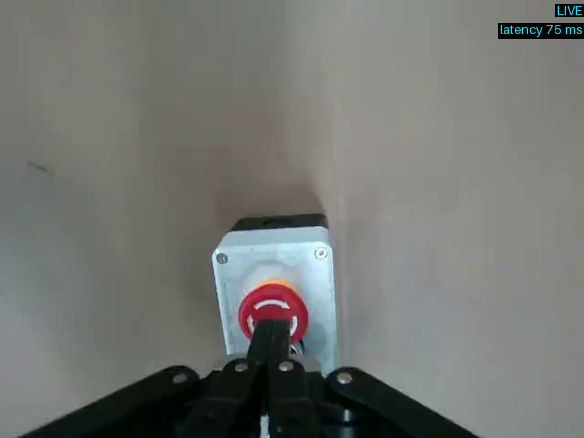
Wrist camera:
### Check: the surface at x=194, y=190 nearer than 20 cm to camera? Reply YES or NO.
NO.

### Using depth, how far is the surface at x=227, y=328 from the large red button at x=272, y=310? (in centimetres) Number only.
3.6

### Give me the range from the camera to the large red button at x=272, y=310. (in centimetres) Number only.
19.5

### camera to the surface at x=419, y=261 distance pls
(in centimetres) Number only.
27.2

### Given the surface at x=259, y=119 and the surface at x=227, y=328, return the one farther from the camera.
surface at x=259, y=119

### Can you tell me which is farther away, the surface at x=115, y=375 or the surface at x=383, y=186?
surface at x=115, y=375

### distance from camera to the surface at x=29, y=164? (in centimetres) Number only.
26.6

